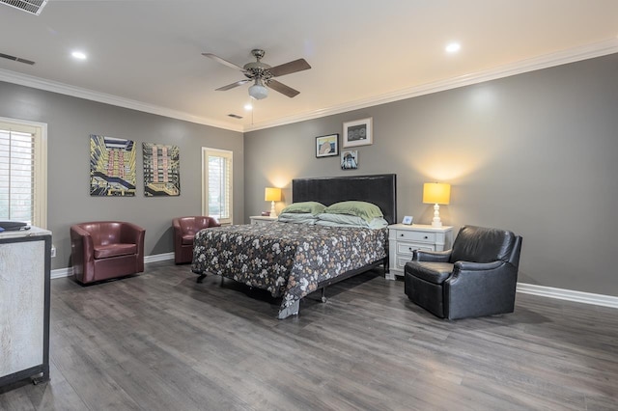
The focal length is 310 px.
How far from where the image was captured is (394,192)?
492 centimetres

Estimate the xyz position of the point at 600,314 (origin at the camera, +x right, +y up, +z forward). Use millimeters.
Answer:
(2914, -1087, 3104)

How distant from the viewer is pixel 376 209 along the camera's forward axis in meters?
4.84

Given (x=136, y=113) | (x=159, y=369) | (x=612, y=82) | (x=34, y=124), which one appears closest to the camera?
(x=159, y=369)

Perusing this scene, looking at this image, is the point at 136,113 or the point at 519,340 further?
the point at 136,113

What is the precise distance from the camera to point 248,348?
8.03 ft

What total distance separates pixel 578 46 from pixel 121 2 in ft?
15.2

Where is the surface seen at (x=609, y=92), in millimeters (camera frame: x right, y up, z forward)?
(3254, 1227, 3354)

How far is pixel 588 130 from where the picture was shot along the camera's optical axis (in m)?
3.45

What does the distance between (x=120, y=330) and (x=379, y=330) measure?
91.5 inches

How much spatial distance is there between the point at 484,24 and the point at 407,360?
10.2 ft

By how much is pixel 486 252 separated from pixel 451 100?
2.27 m

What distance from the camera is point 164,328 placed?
2.82 m

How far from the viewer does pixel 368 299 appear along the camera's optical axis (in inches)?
142

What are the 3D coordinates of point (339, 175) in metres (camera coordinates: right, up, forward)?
(0.55, 0.55, 5.64)

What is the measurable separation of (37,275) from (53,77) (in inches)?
143

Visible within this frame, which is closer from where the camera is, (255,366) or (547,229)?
(255,366)

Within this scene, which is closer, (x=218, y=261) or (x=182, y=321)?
(x=182, y=321)

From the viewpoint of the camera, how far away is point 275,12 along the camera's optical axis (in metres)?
2.77

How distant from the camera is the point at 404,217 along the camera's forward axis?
480 centimetres

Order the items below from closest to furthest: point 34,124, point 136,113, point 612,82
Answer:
1. point 612,82
2. point 34,124
3. point 136,113

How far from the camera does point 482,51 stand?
11.5 ft

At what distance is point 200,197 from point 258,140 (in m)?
1.80
